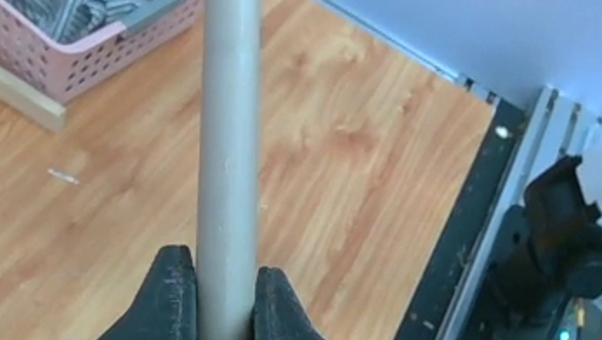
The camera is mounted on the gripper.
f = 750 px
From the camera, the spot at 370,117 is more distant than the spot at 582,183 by 19cm.
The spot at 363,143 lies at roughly 74cm from the camera.
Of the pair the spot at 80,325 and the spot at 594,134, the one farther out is the spot at 594,134.
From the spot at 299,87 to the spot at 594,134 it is 35cm.
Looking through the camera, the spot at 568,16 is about 84cm away.
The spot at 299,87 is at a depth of 75cm.
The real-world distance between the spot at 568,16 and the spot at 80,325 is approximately 61cm.
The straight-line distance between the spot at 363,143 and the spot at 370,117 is 4cm.
